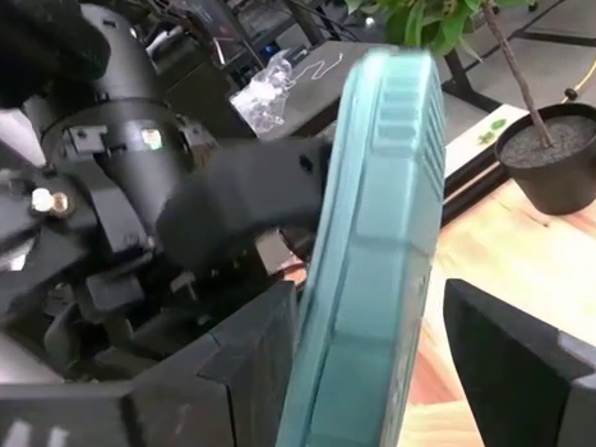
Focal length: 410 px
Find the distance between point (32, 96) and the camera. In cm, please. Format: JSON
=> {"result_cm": 16.4}
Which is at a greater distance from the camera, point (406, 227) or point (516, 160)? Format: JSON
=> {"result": "point (516, 160)"}
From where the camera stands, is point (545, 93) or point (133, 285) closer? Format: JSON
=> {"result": "point (133, 285)"}
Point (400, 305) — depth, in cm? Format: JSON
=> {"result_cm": 10.9}
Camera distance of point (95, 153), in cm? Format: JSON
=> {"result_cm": 15.6}
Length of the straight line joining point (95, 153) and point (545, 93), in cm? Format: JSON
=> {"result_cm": 269.2}
